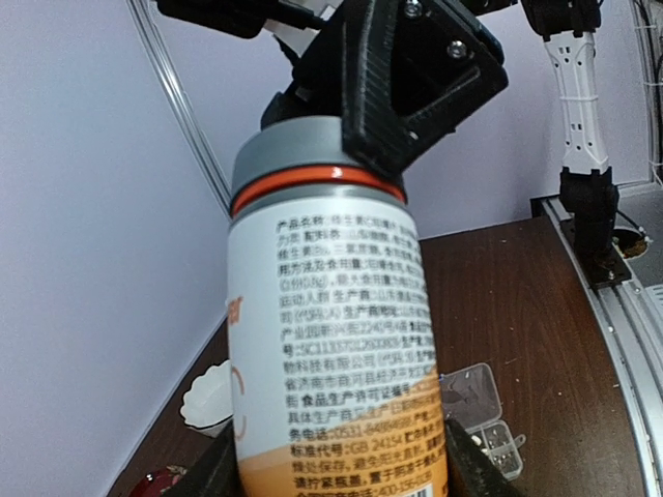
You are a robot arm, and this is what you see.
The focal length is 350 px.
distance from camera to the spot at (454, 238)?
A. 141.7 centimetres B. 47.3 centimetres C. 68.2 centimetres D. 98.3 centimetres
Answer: C.
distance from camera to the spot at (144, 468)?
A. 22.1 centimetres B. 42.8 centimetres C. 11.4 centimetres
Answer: B.
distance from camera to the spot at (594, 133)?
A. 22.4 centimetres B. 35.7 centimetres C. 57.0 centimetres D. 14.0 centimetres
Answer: B.
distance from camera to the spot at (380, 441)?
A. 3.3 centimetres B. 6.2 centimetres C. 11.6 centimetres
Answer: B.
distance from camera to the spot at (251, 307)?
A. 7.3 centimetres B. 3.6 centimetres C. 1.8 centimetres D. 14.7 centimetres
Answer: A.
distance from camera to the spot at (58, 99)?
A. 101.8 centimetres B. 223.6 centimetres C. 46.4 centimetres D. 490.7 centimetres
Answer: C.
